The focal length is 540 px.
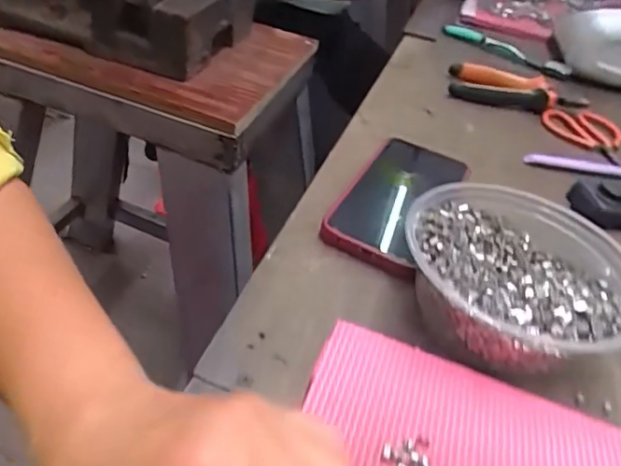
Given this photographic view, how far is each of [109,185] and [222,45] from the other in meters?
0.555

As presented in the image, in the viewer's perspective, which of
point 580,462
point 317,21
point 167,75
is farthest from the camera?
point 317,21

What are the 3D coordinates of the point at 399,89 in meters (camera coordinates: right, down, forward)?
(0.102, -0.169, 0.636)

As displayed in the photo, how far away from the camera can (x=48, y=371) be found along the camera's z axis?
0.226 m

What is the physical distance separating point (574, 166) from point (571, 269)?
8.43 inches

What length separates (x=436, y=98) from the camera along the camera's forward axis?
63.5 cm

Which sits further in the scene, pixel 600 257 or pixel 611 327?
pixel 600 257

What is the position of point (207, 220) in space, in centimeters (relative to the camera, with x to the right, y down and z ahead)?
(-12.9, -1.6, 66.7)

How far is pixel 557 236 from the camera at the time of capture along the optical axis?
0.375 meters

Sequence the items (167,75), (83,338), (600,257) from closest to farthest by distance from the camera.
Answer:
(83,338)
(600,257)
(167,75)

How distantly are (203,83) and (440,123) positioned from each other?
275mm

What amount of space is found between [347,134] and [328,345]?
27.4 cm

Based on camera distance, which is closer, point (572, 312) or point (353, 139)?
point (572, 312)

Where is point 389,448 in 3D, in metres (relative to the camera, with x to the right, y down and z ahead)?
(0.036, 0.101, 0.268)

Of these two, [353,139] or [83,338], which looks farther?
[353,139]

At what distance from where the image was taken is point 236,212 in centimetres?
68.2

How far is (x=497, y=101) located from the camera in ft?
2.096

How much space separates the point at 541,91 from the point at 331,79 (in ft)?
1.746

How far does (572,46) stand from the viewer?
29.26 inches

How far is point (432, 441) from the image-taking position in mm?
276

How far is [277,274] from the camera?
1.180 feet

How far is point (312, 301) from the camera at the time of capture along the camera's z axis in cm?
36.0

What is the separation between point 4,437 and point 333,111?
2.900 feet
